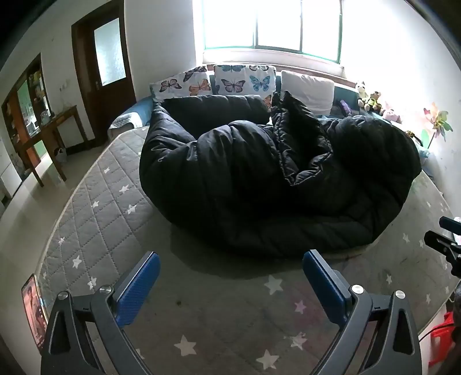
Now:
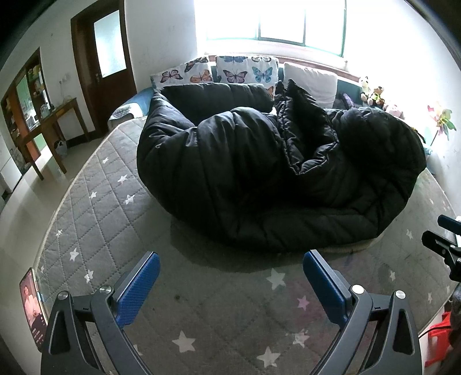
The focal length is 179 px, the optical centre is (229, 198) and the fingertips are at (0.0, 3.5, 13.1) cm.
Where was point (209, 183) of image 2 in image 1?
[209, 195]
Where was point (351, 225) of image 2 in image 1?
[346, 232]
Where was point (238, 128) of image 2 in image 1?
[235, 142]
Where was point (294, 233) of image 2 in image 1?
[291, 240]
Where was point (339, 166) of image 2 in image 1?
[334, 174]
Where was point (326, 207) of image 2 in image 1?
[321, 215]
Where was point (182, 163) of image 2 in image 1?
[183, 176]
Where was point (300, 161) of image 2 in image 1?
[295, 173]
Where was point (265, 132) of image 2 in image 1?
[261, 145]
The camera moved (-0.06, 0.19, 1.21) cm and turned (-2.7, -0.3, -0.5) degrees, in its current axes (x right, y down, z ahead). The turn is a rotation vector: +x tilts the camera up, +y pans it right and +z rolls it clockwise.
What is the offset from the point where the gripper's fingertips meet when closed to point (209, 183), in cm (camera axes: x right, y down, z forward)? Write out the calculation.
Same point in image 1: (209, 195)
Lens distortion: small
With the camera's turn undone = (209, 195) rotated by (2.7, 0.3, 0.5) degrees = (210, 186)
Parallax in y = 186 − 183 = 3 px, too small to triangulate
Depth by eye ≈ 19.1 cm
Right of the camera = (x − centre x) × depth ÷ focal length = (209 − 229) × 19.1 ÷ 179 = -2.1 cm
Down from the camera = (y − centre y) × depth ÷ focal length = (183 − 198) × 19.1 ÷ 179 = -1.6 cm
Offset = (right, down, depth) − fingertips = (-2.1, -1.6, 19.1) − (0.0, 3.5, 13.1) = (-2.1, -5.1, 6.0) cm
Between the fingers? no
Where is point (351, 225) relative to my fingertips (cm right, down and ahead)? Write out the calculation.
Same point in image 1: (346, 232)
Lens distortion: too large to triangulate
Depth by eye ≈ 22.1 cm
Right of the camera ≈ 18.2 cm
Down from the camera ≈ 4.0 cm
Offset = (right, down, depth) − fingertips = (18.2, 4.0, 22.1) − (0.0, 3.5, 13.1) = (18.2, 0.5, 9.0) cm
Between the fingers? no
